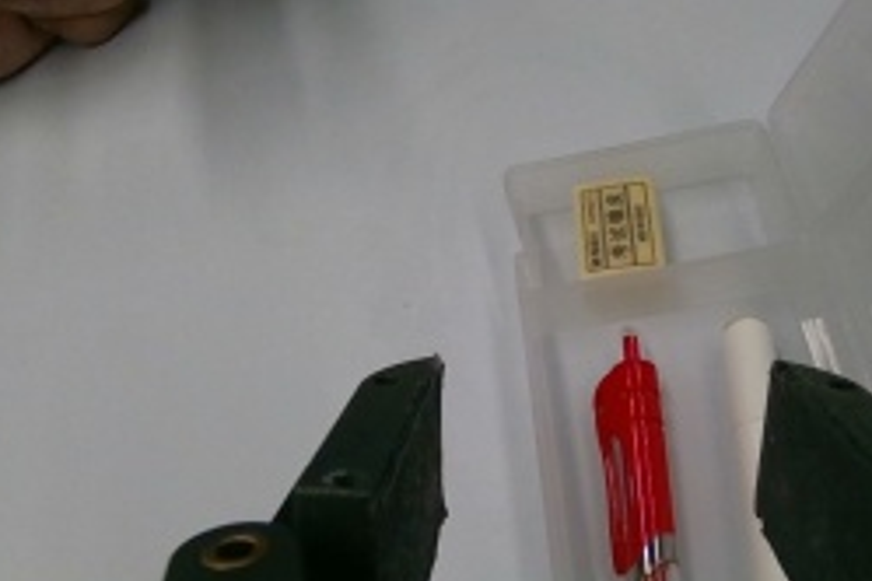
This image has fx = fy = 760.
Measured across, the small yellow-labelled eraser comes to 0.021 metres.
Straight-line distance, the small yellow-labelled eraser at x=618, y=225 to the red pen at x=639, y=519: 0.079 metres.
